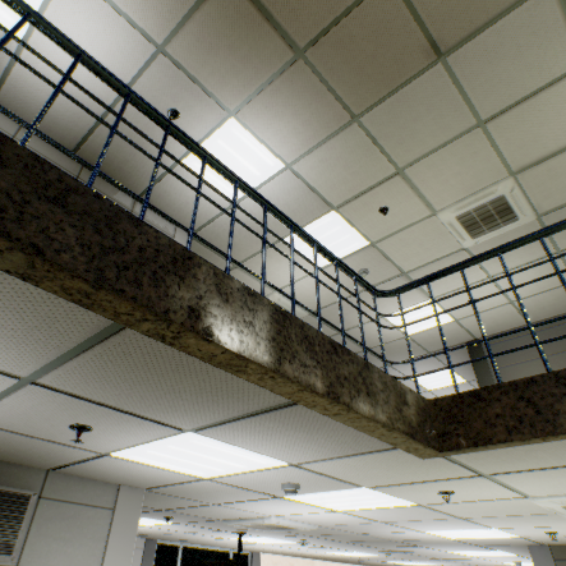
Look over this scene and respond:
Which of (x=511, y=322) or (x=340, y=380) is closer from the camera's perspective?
(x=340, y=380)

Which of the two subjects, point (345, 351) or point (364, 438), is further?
point (364, 438)

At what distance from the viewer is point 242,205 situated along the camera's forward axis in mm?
5723

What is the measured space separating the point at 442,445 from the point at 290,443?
35.3 inches

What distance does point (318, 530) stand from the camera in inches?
260

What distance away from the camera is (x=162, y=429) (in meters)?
2.52

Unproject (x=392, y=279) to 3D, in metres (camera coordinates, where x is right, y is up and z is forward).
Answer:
(1.85, 0.09, 7.18)

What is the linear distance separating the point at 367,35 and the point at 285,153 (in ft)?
5.17

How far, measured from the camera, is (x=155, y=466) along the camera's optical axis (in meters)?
3.38

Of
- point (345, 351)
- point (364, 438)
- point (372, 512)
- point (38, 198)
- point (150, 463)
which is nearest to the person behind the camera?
point (38, 198)

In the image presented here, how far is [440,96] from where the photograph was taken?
14.6 ft

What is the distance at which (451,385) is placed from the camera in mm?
10908

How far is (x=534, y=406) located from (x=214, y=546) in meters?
10.2

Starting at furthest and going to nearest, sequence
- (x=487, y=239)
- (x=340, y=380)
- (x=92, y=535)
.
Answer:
(x=487, y=239) > (x=92, y=535) > (x=340, y=380)

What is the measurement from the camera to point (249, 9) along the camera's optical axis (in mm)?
3687

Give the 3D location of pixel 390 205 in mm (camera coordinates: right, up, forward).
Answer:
(1465, 1098, 5758)

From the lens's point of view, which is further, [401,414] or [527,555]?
[527,555]

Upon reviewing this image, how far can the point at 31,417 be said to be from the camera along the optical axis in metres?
2.37

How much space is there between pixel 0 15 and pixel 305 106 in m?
3.18

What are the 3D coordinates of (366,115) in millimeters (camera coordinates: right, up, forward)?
(924, 1906, 4621)

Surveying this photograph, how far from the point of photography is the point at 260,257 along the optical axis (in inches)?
263

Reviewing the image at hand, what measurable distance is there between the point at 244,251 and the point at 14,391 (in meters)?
4.68

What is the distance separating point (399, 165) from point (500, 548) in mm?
6990
